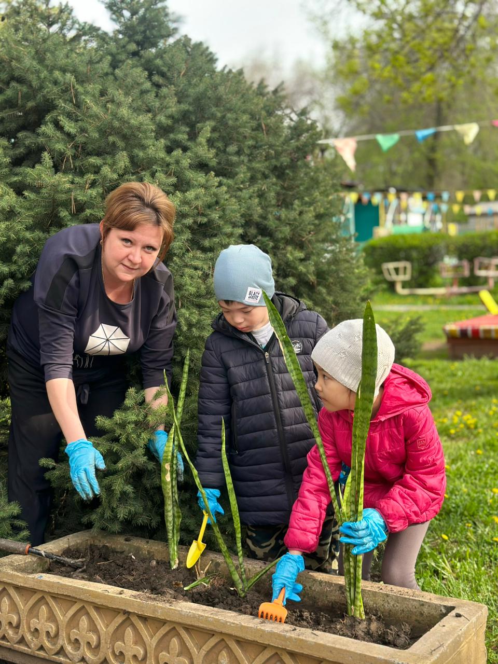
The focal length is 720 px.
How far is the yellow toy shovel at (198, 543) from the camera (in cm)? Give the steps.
Endpoints: (208, 516), (186, 567)
True size ≈ 20.7 cm
Size in the image = sqrt((208 - 186)^2 + (567 - 516)^2) = 56 px
Depth = focal length * true size / size in the image = 720 * 20.7 / 56 = 266.1 cm
